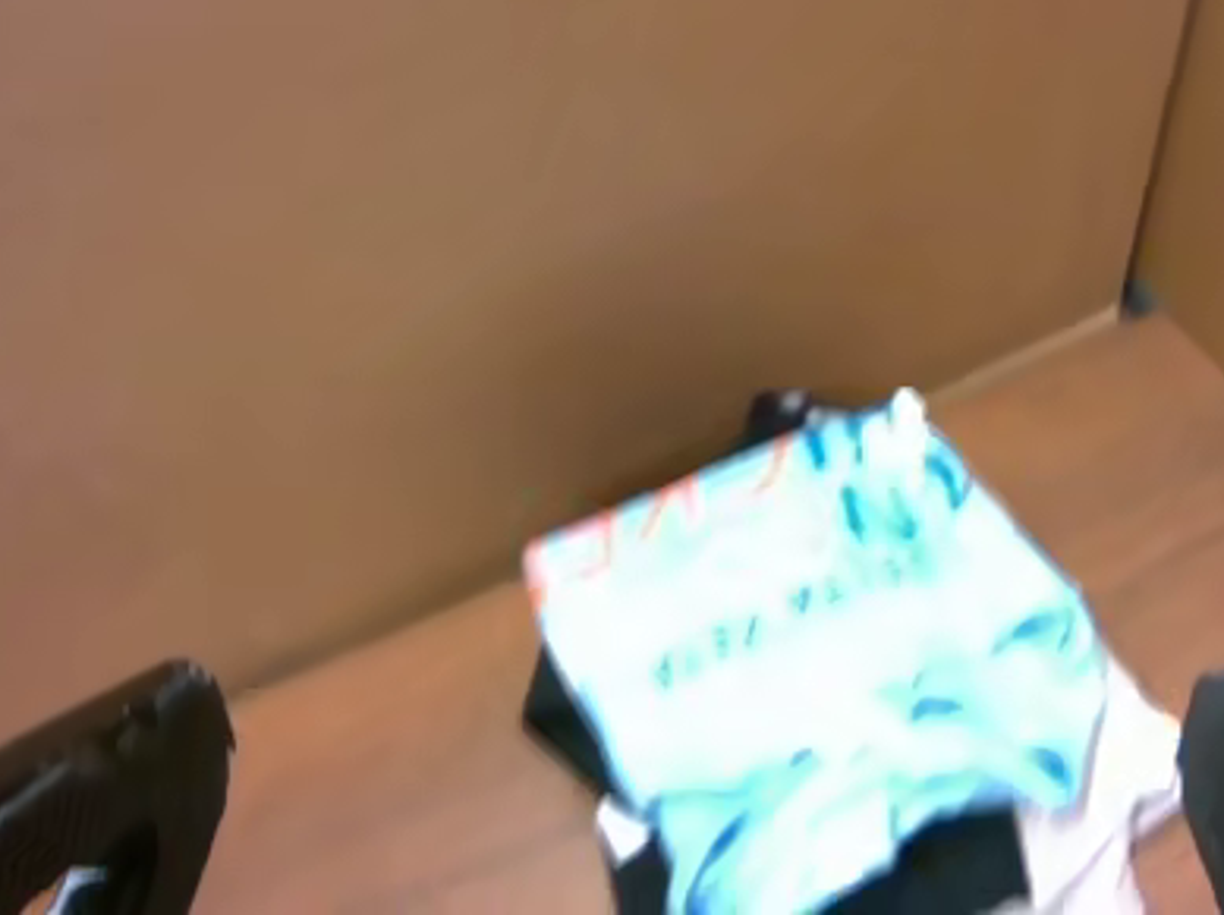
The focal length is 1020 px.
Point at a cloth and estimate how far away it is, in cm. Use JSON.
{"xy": [819, 633], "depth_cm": 46.4}
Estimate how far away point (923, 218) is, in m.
0.62
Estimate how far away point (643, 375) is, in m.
0.61
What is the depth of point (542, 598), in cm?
52.3
